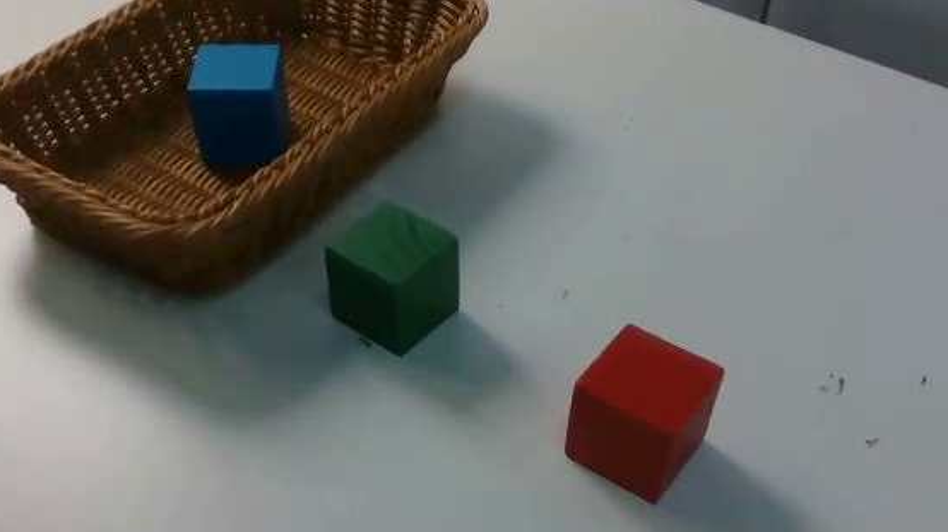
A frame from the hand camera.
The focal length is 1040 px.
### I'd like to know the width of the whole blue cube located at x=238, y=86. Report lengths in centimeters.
5.4

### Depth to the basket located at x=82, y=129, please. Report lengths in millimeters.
643

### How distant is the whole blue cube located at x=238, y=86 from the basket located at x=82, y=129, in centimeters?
11.3

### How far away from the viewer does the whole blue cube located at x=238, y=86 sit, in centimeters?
59.8

